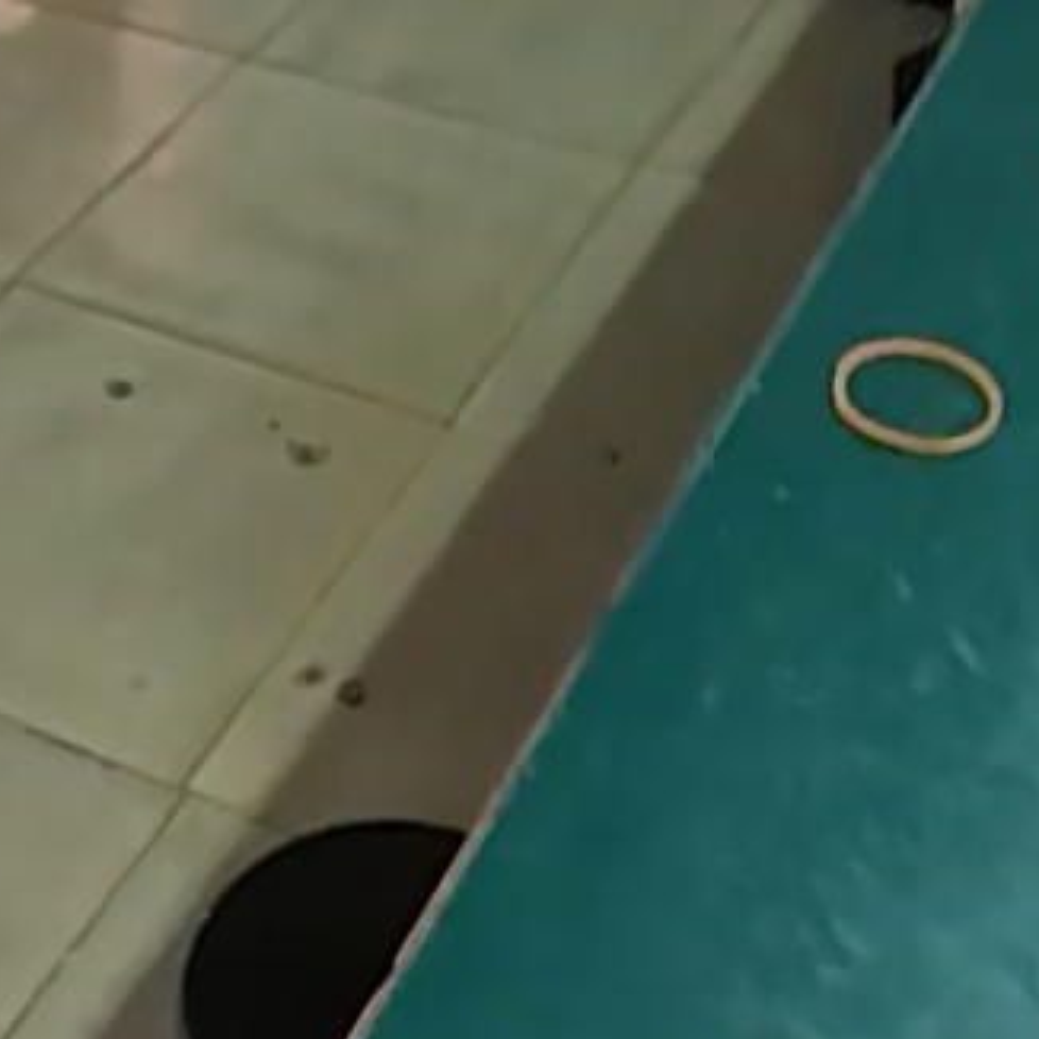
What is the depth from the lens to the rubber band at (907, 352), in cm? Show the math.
Edge pixels: (829, 381), (1003, 413)
Physical span parallel to the image plane ~ 3.6 cm
Span in the image = sqrt((1003 - 829)**2 + (413 - 381)**2) = 177 px
Focal length ~ 1950 px
Depth = focal length * physical span / span in the image = 1950 * 3.6 / 177 = 39.7 cm
